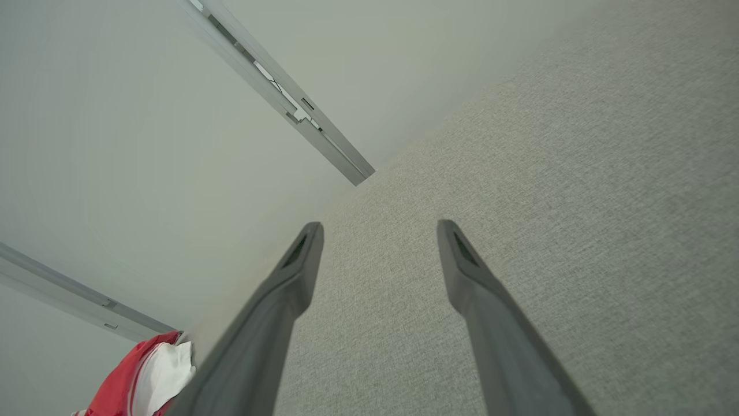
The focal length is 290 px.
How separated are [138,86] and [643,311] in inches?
35.11

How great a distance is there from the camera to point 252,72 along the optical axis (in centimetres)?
63.3

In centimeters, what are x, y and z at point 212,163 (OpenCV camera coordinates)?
(-40.9, -11.4, 74.5)

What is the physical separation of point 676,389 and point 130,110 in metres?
0.940

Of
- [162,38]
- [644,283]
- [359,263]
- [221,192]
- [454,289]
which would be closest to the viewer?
[454,289]

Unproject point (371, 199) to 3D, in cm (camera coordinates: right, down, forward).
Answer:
(0.4, -1.0, 39.5)

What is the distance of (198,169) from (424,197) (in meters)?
0.680

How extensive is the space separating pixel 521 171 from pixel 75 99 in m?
0.936

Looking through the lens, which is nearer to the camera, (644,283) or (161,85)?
(644,283)

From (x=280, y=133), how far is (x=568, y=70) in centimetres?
60.2

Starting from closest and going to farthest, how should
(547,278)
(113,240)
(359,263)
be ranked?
(547,278) → (359,263) → (113,240)

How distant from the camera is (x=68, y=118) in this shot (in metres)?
0.660

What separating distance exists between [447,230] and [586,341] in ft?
0.379

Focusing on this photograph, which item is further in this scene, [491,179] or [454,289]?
[491,179]

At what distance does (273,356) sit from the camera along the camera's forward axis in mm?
66

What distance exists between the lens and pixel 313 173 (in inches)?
30.51

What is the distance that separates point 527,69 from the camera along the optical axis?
0.355 m

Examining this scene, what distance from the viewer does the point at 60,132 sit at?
0.676m

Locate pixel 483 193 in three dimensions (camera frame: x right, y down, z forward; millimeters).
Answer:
(103, -11, 256)

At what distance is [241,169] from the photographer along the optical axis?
75.8cm

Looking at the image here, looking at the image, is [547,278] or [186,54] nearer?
[547,278]

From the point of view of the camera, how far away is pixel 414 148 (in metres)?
0.426

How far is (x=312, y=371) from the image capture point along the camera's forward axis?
10.07 inches
